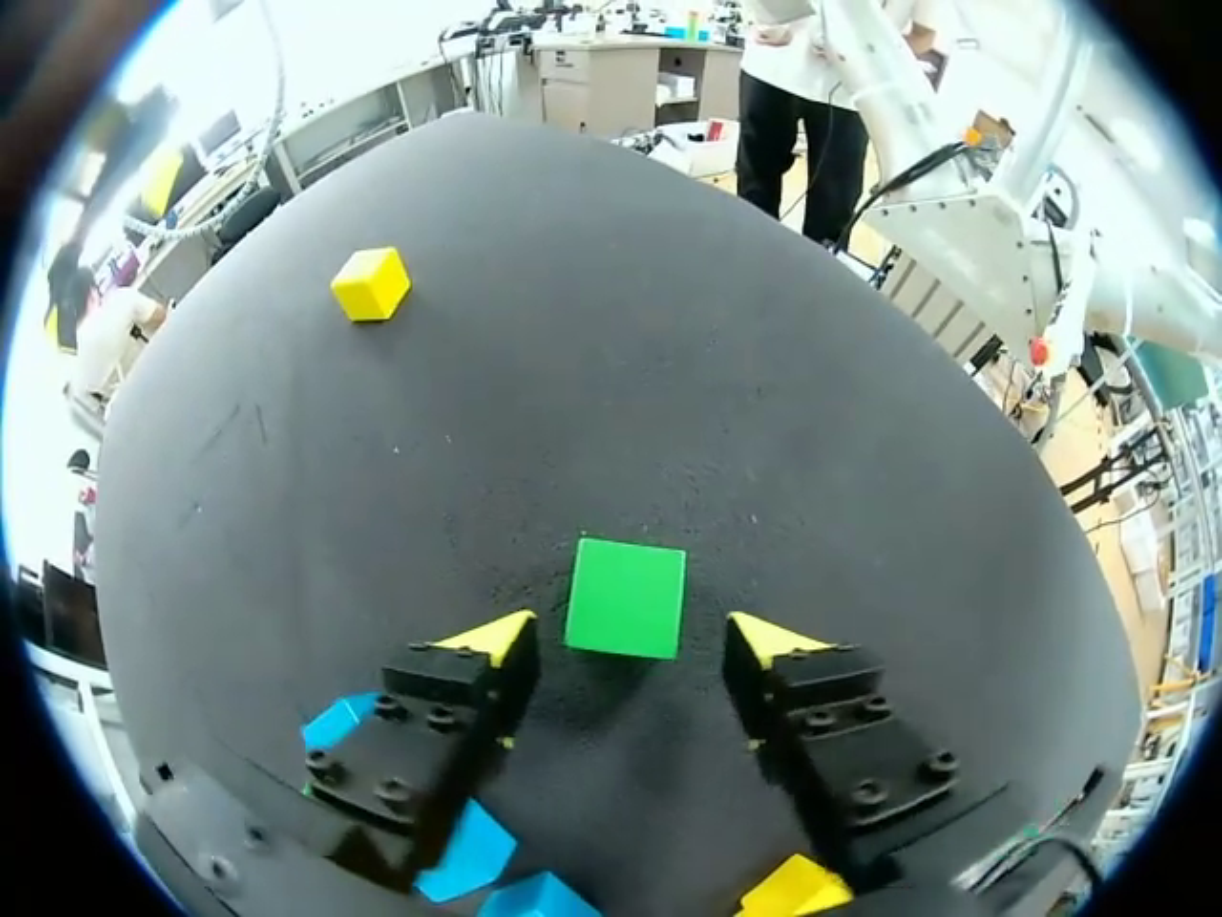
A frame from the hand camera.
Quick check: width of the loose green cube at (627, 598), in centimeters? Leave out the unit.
3.1
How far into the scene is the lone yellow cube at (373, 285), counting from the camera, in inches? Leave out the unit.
6.3
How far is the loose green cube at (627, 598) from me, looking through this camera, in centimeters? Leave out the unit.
10.3
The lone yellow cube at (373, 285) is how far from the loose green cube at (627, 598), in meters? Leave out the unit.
0.192
